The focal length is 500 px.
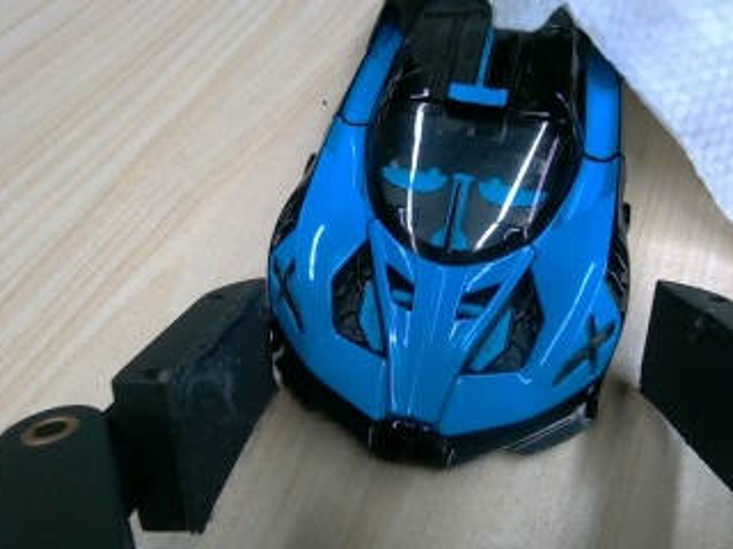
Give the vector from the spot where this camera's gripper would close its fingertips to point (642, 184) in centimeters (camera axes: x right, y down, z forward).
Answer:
(5.2, -3.2, 1.3)

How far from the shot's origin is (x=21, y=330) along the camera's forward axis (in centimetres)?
12.3

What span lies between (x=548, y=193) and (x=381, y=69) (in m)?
0.04

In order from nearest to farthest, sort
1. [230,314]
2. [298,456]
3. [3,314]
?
[230,314] < [298,456] < [3,314]

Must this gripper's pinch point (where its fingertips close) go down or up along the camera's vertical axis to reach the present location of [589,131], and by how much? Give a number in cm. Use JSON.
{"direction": "up", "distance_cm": 3.9}

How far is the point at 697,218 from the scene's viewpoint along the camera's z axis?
118 mm

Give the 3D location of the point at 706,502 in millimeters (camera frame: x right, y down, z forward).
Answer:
(65, 44, 88)

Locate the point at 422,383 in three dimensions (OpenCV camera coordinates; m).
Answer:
(0.010, 0.020, 0.090)

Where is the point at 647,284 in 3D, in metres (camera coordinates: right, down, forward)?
(0.066, 0.002, 0.111)

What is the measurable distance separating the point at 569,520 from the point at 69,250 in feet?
0.43

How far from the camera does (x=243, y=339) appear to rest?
0.08m

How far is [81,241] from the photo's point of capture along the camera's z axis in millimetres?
134

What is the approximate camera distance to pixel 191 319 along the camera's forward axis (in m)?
0.08

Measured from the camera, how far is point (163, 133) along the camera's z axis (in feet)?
0.49

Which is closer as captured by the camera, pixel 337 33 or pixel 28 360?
pixel 28 360

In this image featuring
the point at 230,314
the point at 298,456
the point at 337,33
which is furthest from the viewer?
the point at 337,33

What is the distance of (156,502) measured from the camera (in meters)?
0.07

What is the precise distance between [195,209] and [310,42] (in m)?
0.07

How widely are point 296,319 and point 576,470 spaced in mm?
62

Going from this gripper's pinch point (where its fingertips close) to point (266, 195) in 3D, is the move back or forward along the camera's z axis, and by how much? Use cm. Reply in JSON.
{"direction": "forward", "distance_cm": 2.3}

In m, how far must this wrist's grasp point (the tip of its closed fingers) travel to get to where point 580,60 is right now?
0.07

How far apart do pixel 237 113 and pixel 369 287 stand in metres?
0.09

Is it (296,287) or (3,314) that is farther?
(3,314)

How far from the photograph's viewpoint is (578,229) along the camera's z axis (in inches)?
3.62

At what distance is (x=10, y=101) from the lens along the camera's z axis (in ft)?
0.53

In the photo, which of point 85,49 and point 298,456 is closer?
point 298,456

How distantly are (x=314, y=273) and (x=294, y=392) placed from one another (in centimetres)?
2.9
